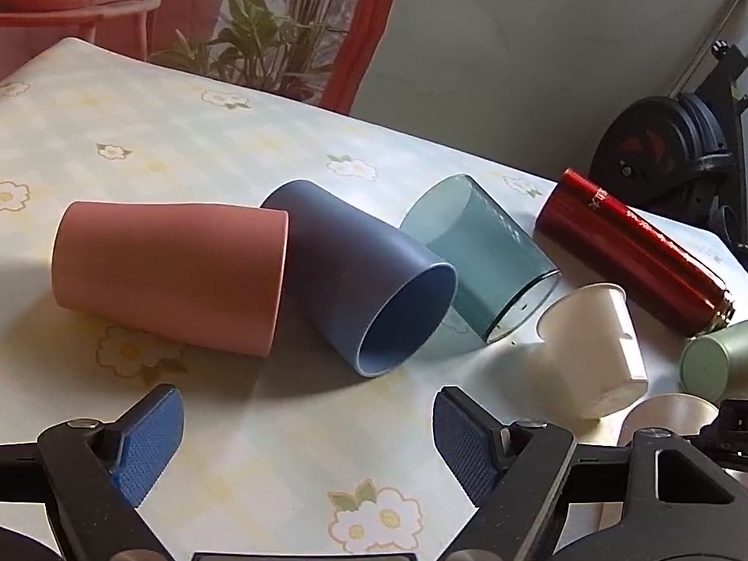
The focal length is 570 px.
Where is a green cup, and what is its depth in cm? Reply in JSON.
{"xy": [746, 360], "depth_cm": 33.3}
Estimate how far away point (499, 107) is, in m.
1.52
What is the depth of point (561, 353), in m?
0.33
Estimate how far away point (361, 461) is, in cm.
26.0
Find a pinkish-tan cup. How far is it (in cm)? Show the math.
Pixel: (195, 274)
Edge pixels: (158, 334), (176, 204)
Size in the image = sqrt((176 - 158)^2 + (334 - 204)^2) = 131 px
Physical size: about 6.0 cm
Depth = focal length * physical size / size in the image = 570 * 6.0 / 131 = 26.1 cm
